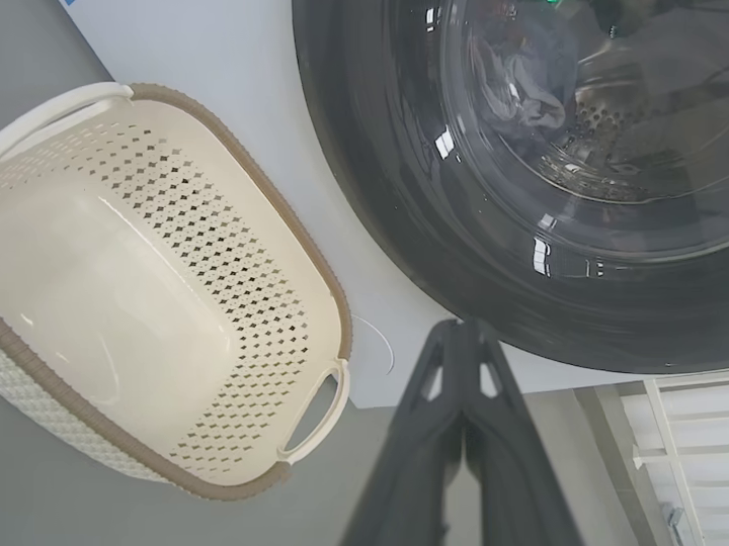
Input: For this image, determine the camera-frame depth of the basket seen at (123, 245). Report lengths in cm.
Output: 51.4 centimetres
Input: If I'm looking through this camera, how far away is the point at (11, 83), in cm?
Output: 45.6 centimetres
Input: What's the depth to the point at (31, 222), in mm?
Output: 458 millimetres
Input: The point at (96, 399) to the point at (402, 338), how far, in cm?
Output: 27.7 centimetres
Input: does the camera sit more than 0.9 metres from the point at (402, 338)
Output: no
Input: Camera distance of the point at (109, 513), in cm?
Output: 45.0 centimetres
